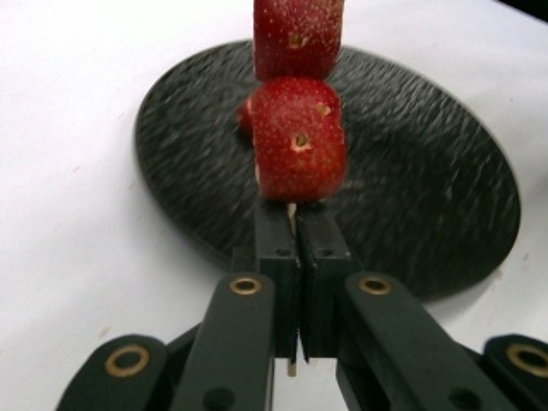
Work out whether the surface at (278, 95) or the surface at (65, 173) is the more distant one.
the surface at (65, 173)

Estimate the camera's range to the surface at (466, 60).
349 mm

Estimate how far from the lens the surface at (48, 250) is.
160 mm

the surface at (279, 52) vs the surface at (430, 230), which is further away
the surface at (430, 230)

So how far away from us is the surface at (372, 86) in this picture?
263 mm

Checking: how far is the surface at (48, 250) from the surface at (65, 173)?
48 mm

Length of the straight line joining the surface at (372, 86) and the surface at (278, 95)?
199 mm

